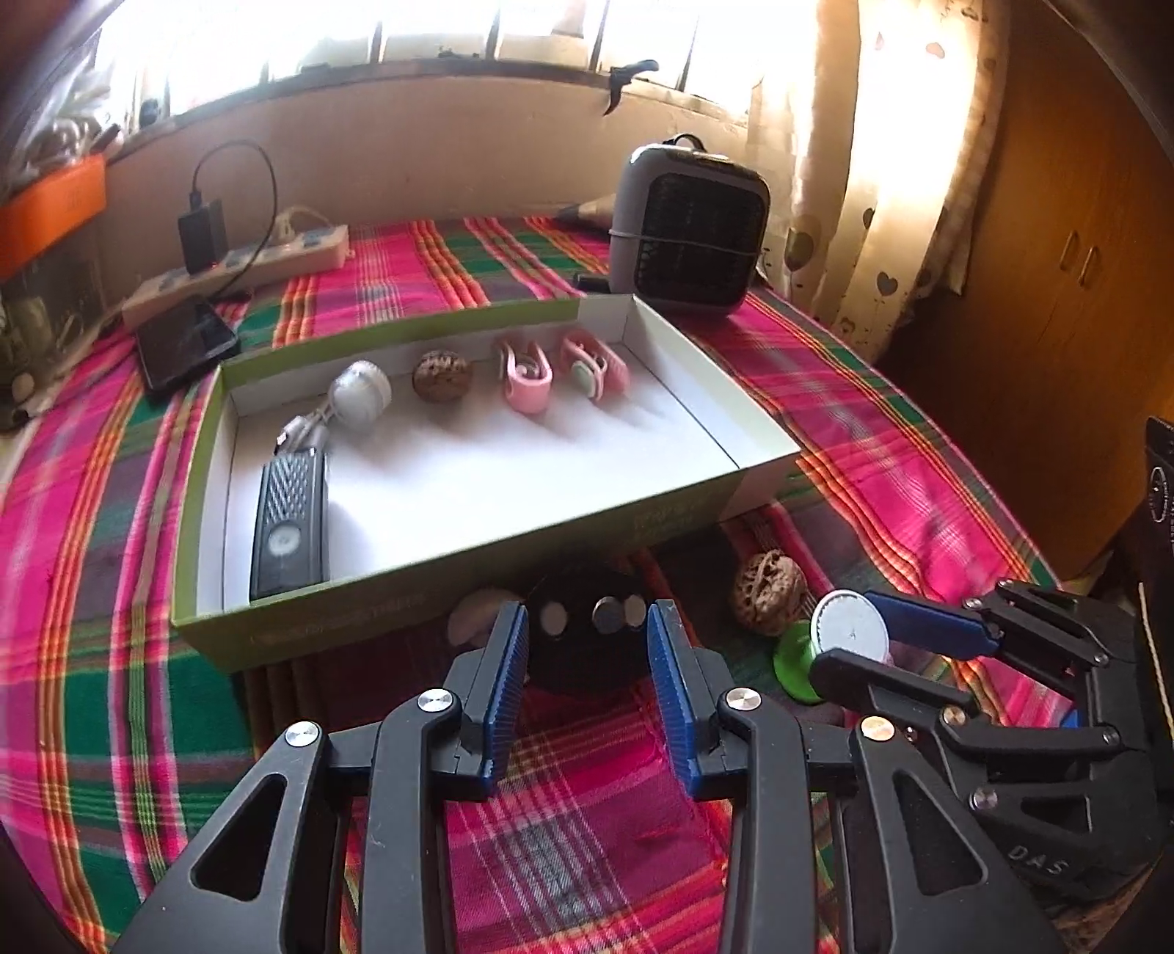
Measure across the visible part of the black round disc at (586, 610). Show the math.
Actual span ≈ 3.9 cm
Opposite edges: (586, 565), (588, 691)
Span in the image = sqrt((588 - 586)^2 + (691 - 565)^2) = 126 px
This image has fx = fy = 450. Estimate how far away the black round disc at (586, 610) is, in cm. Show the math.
Distance from the camera = focal length * actual span / span in the image = 450 * 3.9 / 126 = 13.9 cm
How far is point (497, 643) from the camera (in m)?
0.099
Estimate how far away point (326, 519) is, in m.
0.147
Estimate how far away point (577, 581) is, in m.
0.138
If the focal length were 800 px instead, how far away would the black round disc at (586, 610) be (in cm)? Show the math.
Distance from the camera = focal length * actual span / span in the image = 800 * 3.9 / 126 = 24.8 cm
